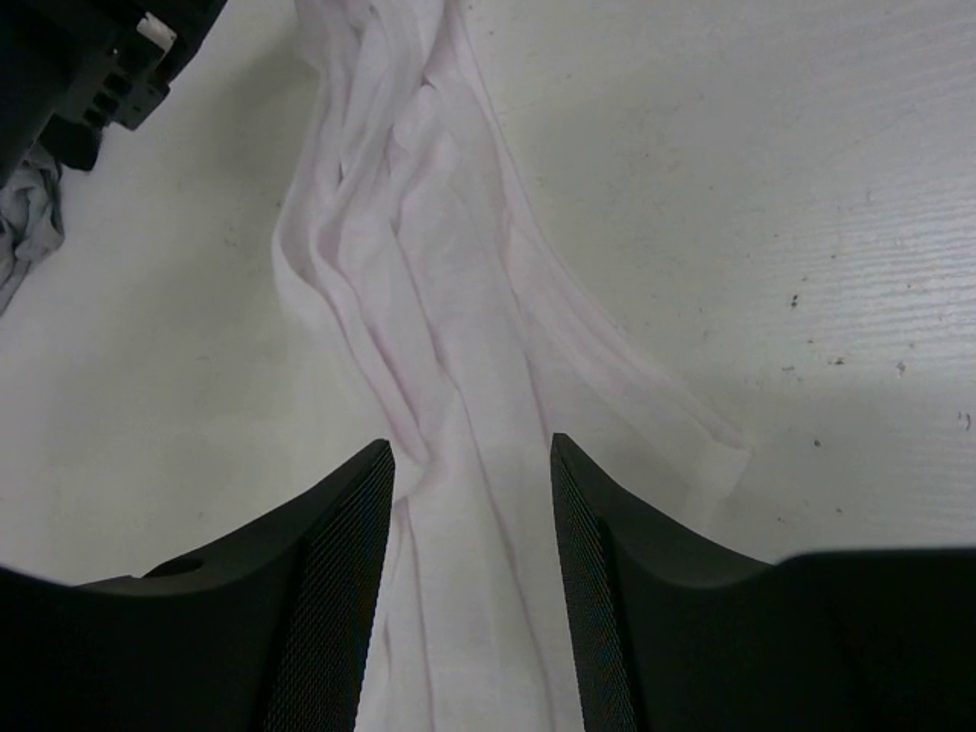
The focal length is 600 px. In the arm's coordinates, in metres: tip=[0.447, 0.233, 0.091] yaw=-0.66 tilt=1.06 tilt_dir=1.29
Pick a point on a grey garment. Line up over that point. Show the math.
Grey garment: at (32, 232)
Where the gripper would land: (587, 438)
Offset right in the picture ≈ -0.410 m
Offset up in the picture ≈ 0.143 m
Picture right, in the arm's axes = (cos(yaw), sin(yaw)) = (cos(-0.66), sin(-0.66)) = (0.790, -0.613)
Picture up, in the arm's axes = (-sin(yaw), cos(yaw)) = (0.613, 0.790)
Move = offset right · picture right + offset up · picture up = -0.410 · (0.790, -0.613) + 0.143 · (0.613, 0.790) = (-0.236, 0.364) m
Target = tip + move = (0.447, 0.233) + (-0.236, 0.364) = (0.211, 0.597) m
Distance to move = √((-0.236)² + 0.364²) = 0.434 m
Lined up already (within 0.02 m)? 0.434 ≥ 0.02, so no
